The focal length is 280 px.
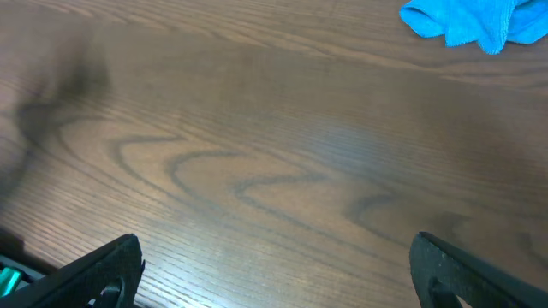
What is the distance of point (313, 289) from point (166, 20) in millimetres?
475

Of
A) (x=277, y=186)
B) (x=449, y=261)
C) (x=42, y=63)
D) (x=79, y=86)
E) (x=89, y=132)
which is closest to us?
(x=449, y=261)

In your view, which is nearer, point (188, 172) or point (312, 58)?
point (188, 172)

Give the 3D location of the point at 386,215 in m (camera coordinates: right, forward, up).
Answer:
(0.128, 0.308, -0.070)

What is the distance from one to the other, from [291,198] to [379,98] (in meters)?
0.178

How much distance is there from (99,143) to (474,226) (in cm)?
48.1

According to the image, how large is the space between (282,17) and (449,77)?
0.262 m

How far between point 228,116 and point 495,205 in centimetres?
33.3

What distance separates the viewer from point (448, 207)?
0.997 feet

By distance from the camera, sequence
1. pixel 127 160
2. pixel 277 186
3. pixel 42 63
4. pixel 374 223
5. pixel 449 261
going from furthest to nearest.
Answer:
pixel 42 63, pixel 127 160, pixel 277 186, pixel 374 223, pixel 449 261

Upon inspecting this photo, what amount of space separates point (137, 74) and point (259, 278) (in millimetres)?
354

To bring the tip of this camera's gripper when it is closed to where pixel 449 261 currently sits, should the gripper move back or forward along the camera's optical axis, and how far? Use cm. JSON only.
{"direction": "back", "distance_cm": 2.0}

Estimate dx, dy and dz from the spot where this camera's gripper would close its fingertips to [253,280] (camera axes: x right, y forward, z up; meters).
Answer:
(-0.019, 0.204, -0.103)

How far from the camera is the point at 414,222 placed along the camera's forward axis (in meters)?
0.302

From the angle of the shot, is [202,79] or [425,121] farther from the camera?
[202,79]

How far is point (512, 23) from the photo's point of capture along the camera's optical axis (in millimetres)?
367

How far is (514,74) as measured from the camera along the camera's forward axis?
358 millimetres

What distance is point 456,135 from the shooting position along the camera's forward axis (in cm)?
33.5

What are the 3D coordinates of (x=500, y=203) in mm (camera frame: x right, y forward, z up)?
(249, 299, -55)

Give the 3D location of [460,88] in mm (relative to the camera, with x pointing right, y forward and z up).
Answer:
(247, 360, 84)

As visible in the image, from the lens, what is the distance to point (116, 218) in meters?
0.345

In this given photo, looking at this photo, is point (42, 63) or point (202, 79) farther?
point (42, 63)

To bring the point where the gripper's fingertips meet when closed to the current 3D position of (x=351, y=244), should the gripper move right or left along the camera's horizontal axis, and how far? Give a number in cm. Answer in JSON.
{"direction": "right", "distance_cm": 8.7}

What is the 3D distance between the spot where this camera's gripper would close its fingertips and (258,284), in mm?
228

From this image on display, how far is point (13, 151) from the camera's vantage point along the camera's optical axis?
1.329 feet

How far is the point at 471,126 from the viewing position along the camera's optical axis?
1.107ft

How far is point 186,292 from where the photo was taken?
0.302 metres
